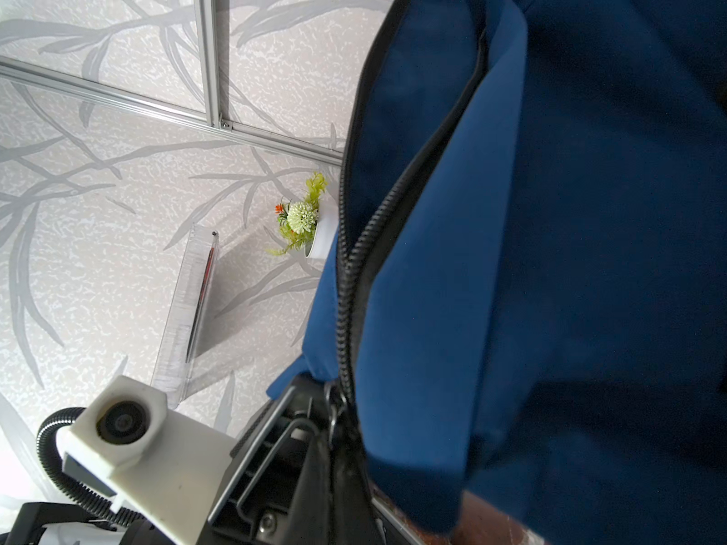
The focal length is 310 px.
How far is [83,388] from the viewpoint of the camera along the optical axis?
0.57 metres

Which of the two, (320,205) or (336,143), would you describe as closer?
(320,205)

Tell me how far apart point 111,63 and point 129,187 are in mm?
253

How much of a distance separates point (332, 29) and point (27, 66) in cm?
71.7

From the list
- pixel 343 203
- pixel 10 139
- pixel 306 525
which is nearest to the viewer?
pixel 306 525

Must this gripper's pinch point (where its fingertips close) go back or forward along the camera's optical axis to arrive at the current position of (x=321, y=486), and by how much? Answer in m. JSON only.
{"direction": "back", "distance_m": 0.023}

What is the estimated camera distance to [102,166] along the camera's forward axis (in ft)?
2.19

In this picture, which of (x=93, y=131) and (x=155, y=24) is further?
(x=93, y=131)

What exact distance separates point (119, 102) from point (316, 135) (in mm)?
494

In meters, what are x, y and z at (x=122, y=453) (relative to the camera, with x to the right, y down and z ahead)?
(-0.105, 0.074, 0.121)

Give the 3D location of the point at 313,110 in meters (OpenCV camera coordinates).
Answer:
(-0.130, -0.376, 0.757)

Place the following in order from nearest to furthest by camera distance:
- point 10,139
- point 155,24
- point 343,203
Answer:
point 343,203
point 155,24
point 10,139

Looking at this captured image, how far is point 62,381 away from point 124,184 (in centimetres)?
42.9

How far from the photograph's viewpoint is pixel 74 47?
591mm

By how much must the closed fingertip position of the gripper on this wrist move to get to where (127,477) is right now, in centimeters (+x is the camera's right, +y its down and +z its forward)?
(-9.1, 3.3, 2.9)

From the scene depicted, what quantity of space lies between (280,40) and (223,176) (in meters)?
0.34

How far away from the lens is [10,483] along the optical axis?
1.619 ft

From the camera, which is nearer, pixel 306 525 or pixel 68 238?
pixel 306 525

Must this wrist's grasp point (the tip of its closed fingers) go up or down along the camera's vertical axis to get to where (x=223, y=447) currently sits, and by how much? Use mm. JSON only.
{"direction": "down", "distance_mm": 35}

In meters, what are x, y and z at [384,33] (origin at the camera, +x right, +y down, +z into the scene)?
(0.007, -0.086, 0.120)

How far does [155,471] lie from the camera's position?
0.13m

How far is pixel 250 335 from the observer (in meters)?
0.72

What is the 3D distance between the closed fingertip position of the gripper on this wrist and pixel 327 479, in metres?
0.02

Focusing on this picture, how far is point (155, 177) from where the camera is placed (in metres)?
0.71

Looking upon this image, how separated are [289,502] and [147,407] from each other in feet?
0.27

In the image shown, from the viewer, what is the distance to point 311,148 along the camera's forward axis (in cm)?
86.6

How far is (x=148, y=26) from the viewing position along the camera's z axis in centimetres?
56.0
